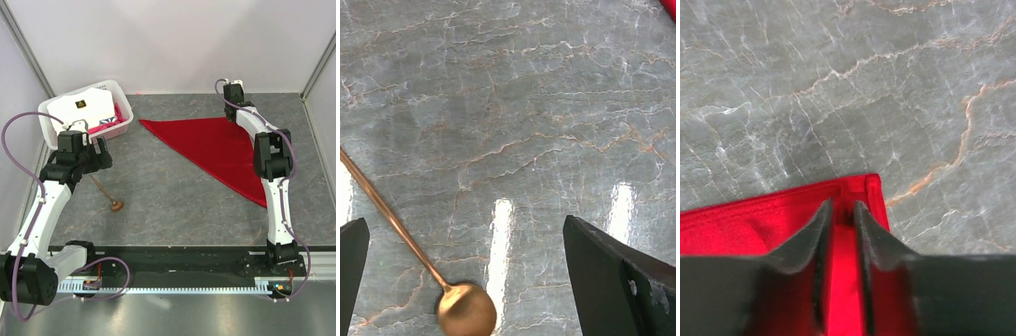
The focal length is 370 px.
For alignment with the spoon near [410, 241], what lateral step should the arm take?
left: 4.7 centimetres
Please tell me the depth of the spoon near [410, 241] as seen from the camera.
30.3 centimetres
